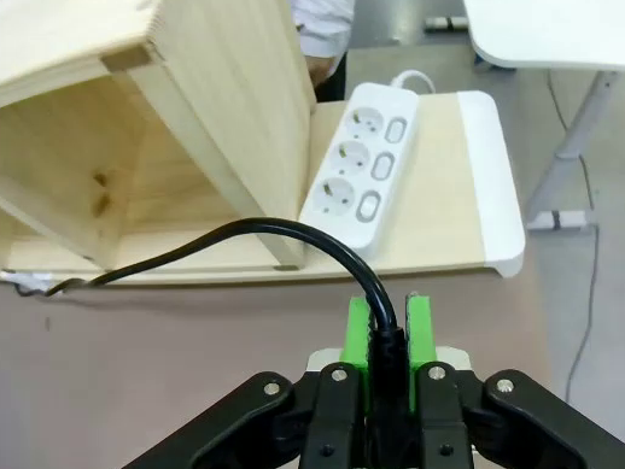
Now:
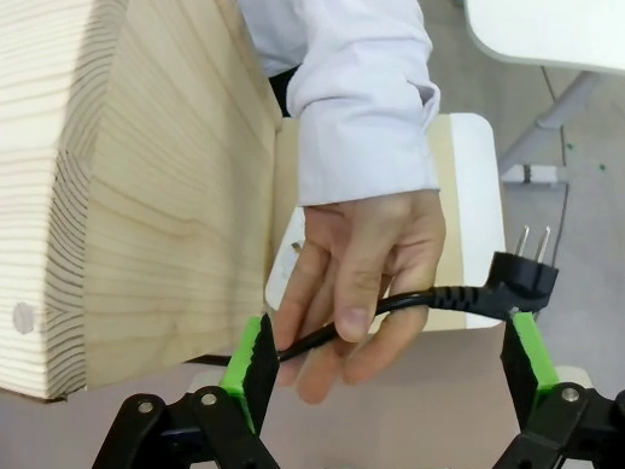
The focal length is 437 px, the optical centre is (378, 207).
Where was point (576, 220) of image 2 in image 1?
[608, 260]
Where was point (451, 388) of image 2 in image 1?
[481, 338]
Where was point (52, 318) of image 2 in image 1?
[166, 6]
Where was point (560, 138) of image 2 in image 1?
[585, 184]
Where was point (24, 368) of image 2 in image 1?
[136, 25]
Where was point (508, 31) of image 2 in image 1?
[507, 42]
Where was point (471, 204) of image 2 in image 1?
[481, 157]
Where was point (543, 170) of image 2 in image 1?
[572, 215]
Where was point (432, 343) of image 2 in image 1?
[458, 293]
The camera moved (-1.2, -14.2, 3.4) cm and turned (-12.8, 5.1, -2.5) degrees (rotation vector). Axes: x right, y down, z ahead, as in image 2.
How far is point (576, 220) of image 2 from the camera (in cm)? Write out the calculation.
Match in image 1: (608, 260)
Lens distortion: too large to triangulate
Estimated depth: about 138.7 cm
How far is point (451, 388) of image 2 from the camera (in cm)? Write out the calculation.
Match in image 1: (481, 338)
Lens distortion: too large to triangulate
Estimated depth: about 40.4 cm
